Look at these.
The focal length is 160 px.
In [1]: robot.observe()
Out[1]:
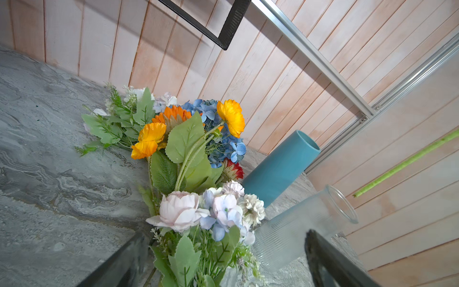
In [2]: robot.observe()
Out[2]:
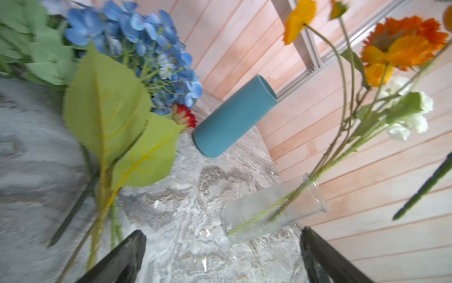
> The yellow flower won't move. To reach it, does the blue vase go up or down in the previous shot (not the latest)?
up
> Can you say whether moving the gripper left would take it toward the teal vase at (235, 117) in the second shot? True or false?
false
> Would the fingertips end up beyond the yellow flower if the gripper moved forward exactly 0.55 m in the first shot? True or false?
true
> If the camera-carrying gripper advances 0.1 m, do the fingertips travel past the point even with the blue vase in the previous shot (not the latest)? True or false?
false
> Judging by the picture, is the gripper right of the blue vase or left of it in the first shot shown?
left
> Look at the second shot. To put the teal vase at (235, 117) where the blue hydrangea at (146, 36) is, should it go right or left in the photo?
left
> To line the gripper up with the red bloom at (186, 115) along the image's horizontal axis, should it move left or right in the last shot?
left
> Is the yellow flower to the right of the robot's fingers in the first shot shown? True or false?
true
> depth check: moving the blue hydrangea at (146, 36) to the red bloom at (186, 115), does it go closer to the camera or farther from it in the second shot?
farther
